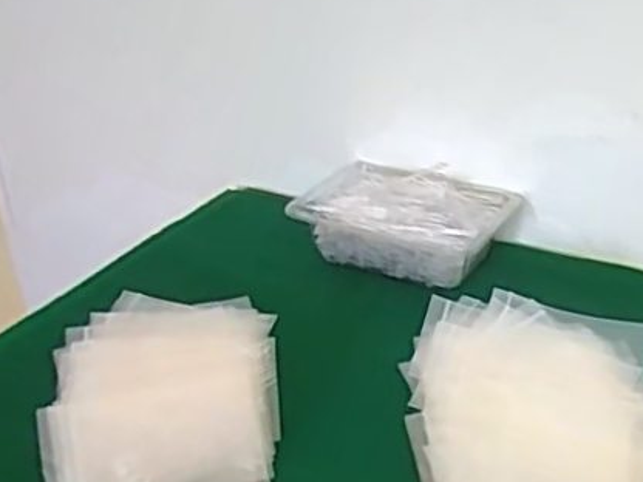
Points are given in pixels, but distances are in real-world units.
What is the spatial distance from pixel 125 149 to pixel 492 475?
715 mm

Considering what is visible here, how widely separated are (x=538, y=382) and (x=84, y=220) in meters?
0.693

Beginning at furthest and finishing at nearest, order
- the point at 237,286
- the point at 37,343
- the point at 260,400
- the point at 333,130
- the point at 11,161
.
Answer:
the point at 11,161, the point at 333,130, the point at 237,286, the point at 37,343, the point at 260,400

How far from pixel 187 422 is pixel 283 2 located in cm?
51.5

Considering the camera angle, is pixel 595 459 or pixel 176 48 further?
pixel 176 48

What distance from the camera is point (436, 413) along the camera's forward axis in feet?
1.886

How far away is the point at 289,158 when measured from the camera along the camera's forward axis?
1049 mm

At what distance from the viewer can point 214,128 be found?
1.066m

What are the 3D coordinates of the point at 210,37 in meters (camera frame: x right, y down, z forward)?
(-0.115, -0.215, 1.014)

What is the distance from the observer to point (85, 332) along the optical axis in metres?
0.672

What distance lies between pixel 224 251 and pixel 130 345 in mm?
205

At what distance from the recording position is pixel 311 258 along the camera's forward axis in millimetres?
809

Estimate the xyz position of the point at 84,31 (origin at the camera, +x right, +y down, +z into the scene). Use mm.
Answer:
(-256, -227, 1054)

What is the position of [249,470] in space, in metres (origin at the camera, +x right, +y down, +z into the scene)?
(-0.044, 0.143, 0.568)

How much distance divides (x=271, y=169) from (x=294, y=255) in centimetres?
26.9

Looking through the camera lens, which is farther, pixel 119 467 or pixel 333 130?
pixel 333 130

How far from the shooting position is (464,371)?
61.0cm

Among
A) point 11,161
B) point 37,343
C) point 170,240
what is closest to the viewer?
point 37,343

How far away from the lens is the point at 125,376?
0.606m

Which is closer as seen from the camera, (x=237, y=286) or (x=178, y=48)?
(x=237, y=286)

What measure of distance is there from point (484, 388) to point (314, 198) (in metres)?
0.284

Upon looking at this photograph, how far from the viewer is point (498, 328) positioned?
649mm

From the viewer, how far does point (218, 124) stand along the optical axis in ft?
3.485
